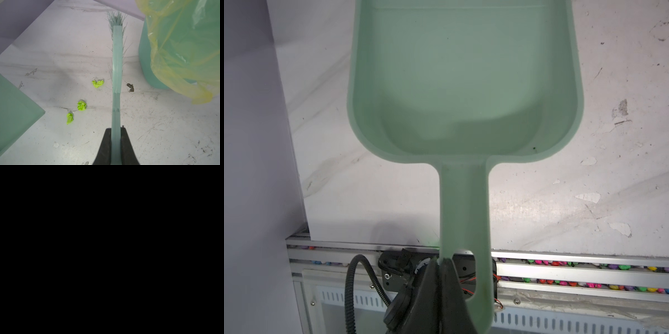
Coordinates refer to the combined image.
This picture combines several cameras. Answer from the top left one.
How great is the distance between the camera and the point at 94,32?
0.393 meters

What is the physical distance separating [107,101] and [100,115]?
0.150ft

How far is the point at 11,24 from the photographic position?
1.360 ft

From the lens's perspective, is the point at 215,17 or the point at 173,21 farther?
the point at 173,21

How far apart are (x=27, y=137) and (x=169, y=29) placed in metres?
0.436

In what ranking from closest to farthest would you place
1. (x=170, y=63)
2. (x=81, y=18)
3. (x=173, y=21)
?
1. (x=173, y=21)
2. (x=170, y=63)
3. (x=81, y=18)

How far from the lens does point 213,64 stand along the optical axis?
0.329 feet

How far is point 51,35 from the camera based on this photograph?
1.341 ft

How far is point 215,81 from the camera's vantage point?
122mm

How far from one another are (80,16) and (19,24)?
10.74 inches

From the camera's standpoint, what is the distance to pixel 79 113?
1.007 feet

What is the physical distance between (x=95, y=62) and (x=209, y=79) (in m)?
0.307

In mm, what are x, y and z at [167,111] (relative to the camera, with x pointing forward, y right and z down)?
(284, 180, 83)

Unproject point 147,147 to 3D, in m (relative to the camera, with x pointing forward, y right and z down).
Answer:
(0.263, 0.107, 0.173)

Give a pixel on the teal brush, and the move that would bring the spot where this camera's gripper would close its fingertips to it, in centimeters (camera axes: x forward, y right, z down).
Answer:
(117, 57), offset (-0.7, 0.4, -7.1)

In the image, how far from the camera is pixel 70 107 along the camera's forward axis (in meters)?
0.315

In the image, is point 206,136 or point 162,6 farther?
point 206,136

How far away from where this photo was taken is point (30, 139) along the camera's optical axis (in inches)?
11.79
